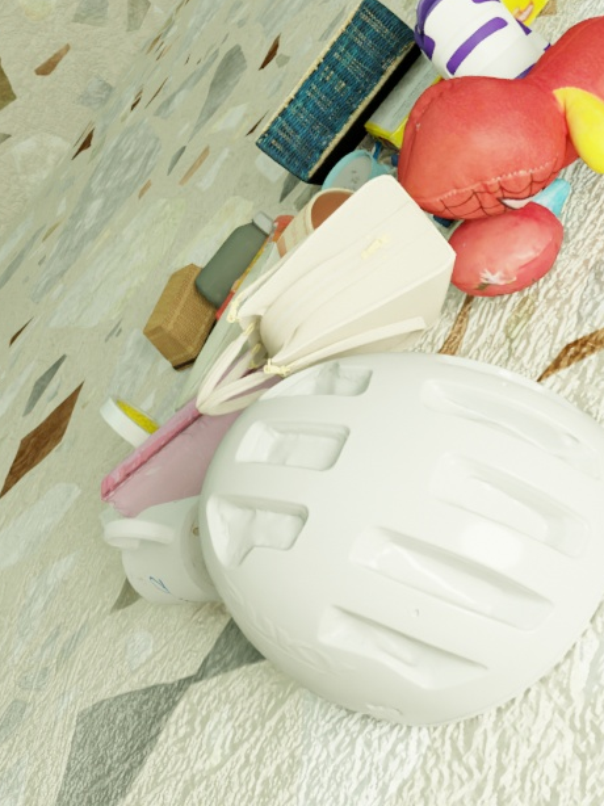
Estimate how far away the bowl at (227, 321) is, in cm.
108.6
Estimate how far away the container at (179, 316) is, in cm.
135.9
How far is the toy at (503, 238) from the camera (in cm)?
88.0
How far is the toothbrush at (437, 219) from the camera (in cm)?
110.5
